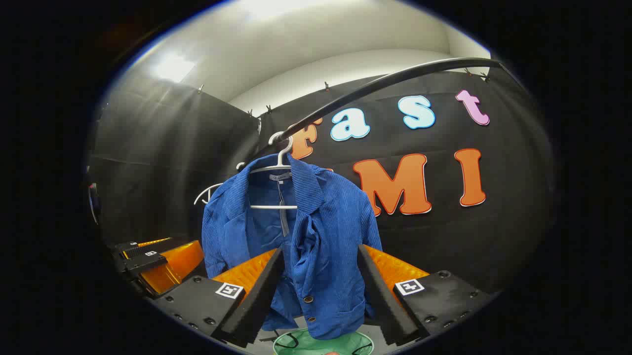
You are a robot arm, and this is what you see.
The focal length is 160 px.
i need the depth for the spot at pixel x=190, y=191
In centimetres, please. Estimated at 68.7 cm.
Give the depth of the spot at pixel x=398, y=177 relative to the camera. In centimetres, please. The spot at pixel x=398, y=177 sits about 72.0 cm away.
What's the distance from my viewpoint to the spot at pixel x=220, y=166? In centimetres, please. It's roughly 90.5 cm from the lens.
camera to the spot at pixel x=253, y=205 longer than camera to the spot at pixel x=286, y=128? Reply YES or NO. NO
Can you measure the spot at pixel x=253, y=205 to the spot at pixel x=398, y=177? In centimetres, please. Roughly 67.1 cm in a straight line.
